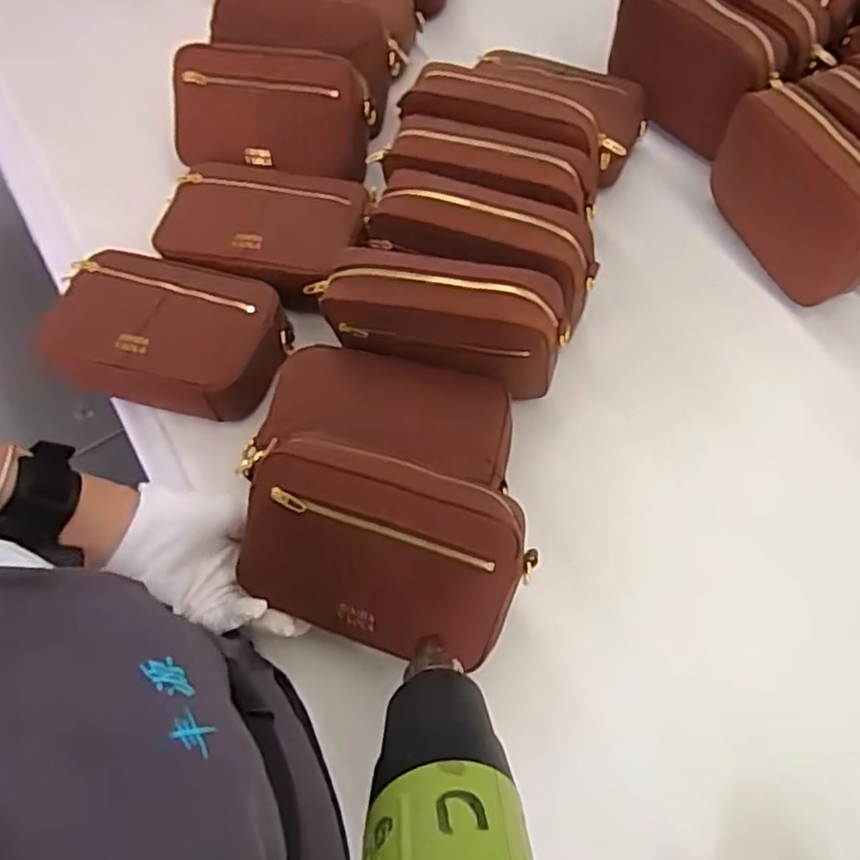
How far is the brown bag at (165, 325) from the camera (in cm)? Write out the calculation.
Edges: (46, 313), (280, 366)
True size ≈ 21.7 cm
Size in pixels = √((280 - 46)² + (366 - 313)²) = 240 px
Focal length ≈ 660 px
Distance from the camera = focal length × true size / size in pixels = 660 × 21.7 / 240 = 59.7 cm
